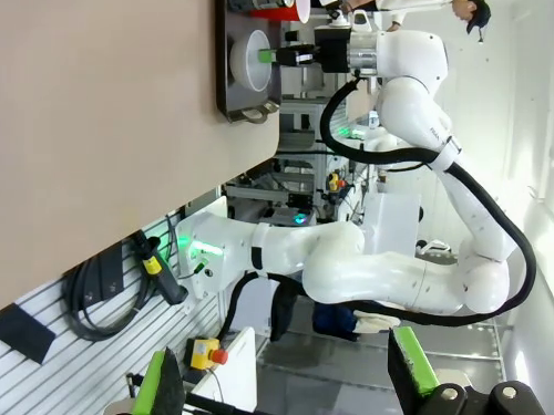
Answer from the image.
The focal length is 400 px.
Q: What's the distance to the spot at (x=163, y=328) from the camera position?
A: Its depth is about 96 cm.
Q: What margin of depth does the spot at (x=449, y=349) have over the spot at (x=153, y=282)?
A: It's 274 cm deeper.
Q: How far apart are the spot at (x=52, y=3) and the spot at (x=163, y=328) in real space, point to point?
A: It comes to 81 cm.
Q: Is the spot at (x=52, y=3) out past 20 cm from the camera? (yes/no)
A: Yes
Q: For the spot at (x=495, y=109) and the spot at (x=543, y=256), which is farther from the camera?
A: It would be the spot at (x=495, y=109).
